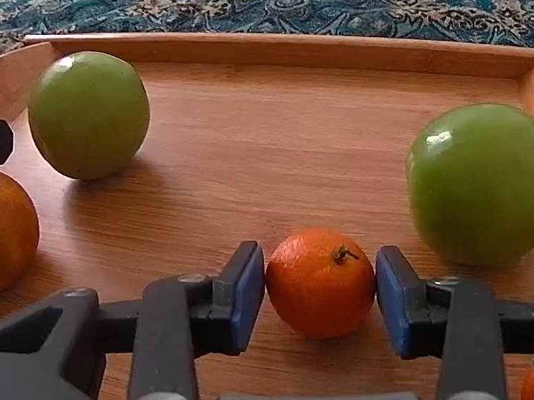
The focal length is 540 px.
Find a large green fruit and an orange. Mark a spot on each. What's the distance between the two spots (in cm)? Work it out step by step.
Large green fruit: at (482, 168), depth: about 16.7 cm
Orange: at (319, 277), depth: about 13.4 cm
Offset in the image plane: about 5.9 cm
Depth offset = 16.7 - 13.4 = 3.3 cm
Total distance = sqrt(offset in the image plane^2 + depth offset^2) = sqrt(5.9^2 + 3.3^2) = 6.8 cm
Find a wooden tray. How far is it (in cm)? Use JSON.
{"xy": [272, 136], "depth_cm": 26.7}
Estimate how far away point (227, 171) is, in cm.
24.5
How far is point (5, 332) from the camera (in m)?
0.07
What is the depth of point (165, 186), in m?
0.24
